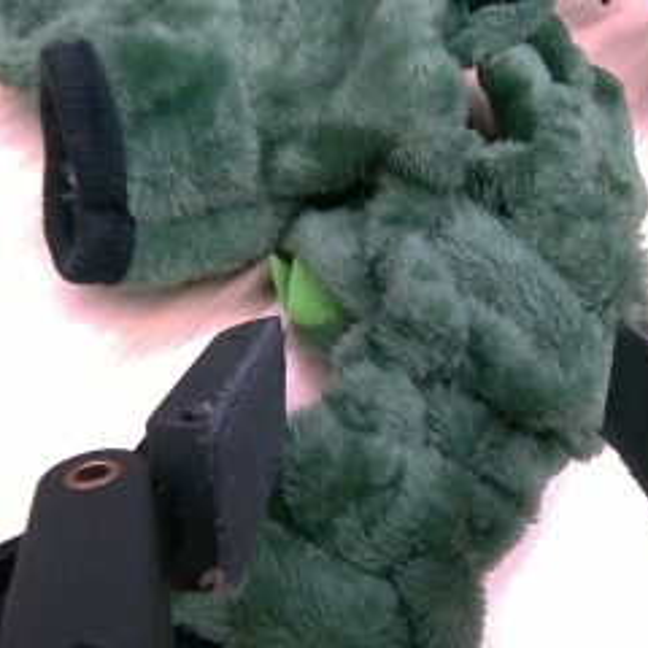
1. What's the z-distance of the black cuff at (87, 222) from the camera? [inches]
5.1 inches
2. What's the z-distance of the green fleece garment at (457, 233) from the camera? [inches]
4.8 inches
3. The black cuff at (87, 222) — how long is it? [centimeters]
5.4 centimeters
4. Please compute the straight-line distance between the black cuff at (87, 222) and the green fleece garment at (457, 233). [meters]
0.082 meters
